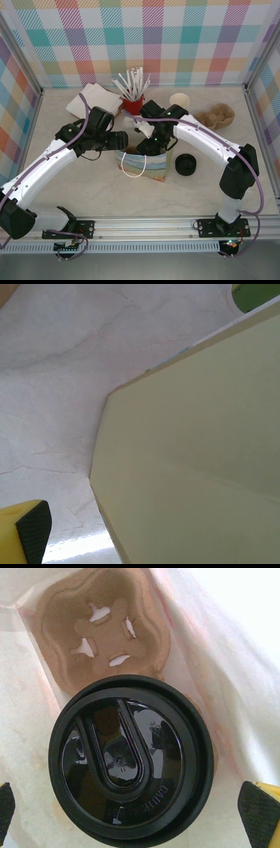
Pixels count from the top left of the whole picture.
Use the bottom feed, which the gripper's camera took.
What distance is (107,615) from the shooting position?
0.700ft

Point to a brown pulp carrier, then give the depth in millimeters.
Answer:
(102, 633), 218 millimeters

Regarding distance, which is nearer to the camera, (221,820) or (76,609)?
(76,609)

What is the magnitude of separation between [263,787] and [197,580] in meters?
0.193

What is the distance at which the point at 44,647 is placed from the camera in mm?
200

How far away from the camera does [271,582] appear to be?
210mm

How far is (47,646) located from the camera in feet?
0.656

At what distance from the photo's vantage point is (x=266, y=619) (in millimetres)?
216

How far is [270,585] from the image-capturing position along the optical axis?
0.692ft

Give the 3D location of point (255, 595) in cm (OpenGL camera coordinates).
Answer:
(10.3, 10.1, -21.3)

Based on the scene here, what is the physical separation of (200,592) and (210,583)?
0.037 ft

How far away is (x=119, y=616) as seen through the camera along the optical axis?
212mm

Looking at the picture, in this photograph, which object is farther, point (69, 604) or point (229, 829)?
point (229, 829)

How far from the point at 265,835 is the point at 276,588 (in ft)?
0.698

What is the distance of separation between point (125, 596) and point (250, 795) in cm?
18.0

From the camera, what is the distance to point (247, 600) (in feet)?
0.702

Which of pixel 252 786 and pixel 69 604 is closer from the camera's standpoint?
pixel 252 786

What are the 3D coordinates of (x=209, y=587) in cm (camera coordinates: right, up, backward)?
(6.3, 11.0, -21.3)
